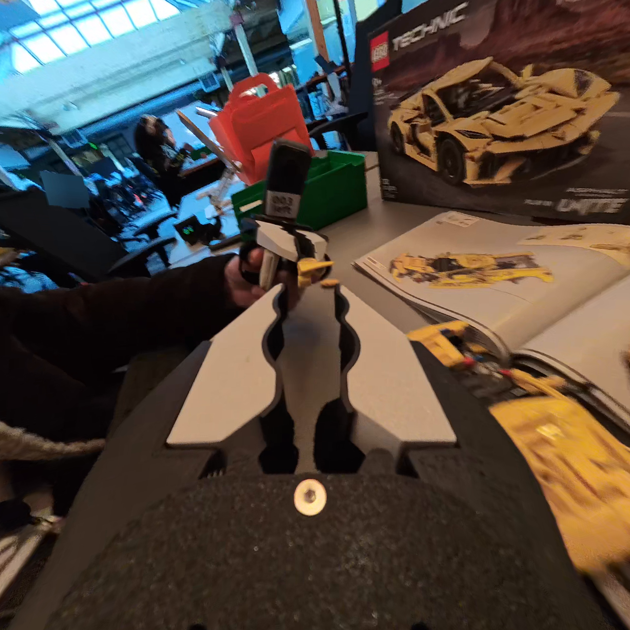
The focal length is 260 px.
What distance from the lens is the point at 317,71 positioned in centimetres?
364.2

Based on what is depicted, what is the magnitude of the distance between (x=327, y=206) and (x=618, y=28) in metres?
0.399

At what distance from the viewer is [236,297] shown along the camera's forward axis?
0.345 meters

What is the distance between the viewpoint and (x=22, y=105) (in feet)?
14.283

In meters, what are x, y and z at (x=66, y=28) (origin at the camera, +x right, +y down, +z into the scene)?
(-3.934, -4.542, 4.184)

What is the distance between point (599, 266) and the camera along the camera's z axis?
0.238 m

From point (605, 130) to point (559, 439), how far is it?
339 millimetres

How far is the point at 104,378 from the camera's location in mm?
397

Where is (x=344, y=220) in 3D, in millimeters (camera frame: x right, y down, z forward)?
(63, -204, 572)

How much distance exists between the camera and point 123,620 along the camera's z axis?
37 millimetres

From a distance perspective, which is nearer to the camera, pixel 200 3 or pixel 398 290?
pixel 398 290

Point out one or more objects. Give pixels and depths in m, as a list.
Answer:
- matte cardboard set box (494, 119): 0.340 m

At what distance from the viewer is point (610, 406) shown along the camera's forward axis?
16.0 centimetres

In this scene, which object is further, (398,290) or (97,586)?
(398,290)

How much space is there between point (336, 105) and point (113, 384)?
3.938 meters

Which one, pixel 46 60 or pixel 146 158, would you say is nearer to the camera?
pixel 146 158

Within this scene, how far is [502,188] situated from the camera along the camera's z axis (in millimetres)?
374

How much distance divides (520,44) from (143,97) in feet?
22.797
